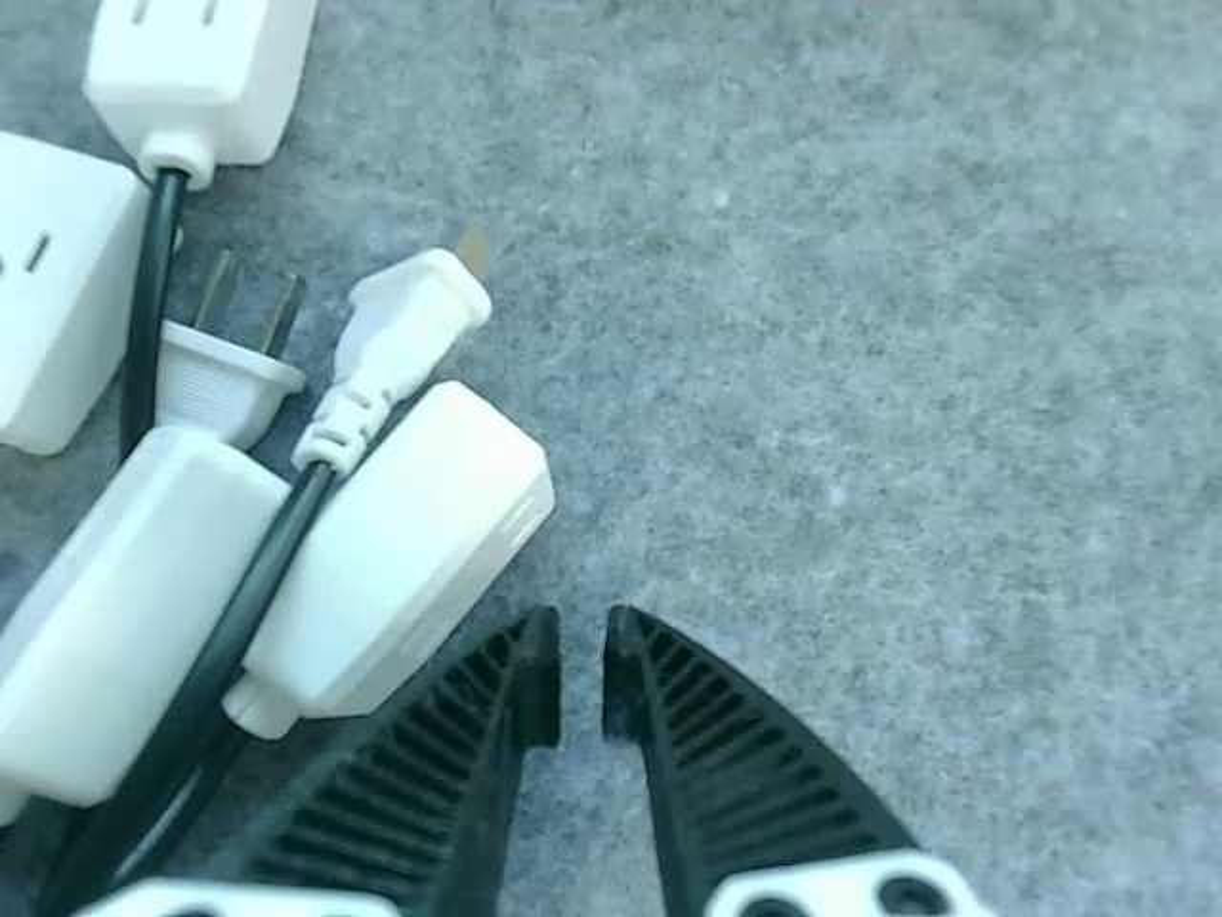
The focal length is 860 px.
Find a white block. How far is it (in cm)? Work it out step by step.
Pixel: (392, 554)
Edges: (282, 694), (511, 423)
Size in pixels = sqrt((511 - 282)^2 + (694 - 423)^2) = 355 px
Physical size ≈ 4.7 cm
Distance from the camera = focal length * physical size / size in pixels = 860 * 4.7 / 355 = 11.4 cm
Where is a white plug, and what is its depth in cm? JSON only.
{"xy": [401, 316], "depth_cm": 13.2}
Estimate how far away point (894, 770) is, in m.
0.137
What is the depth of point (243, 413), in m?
0.142
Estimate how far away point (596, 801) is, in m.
0.135
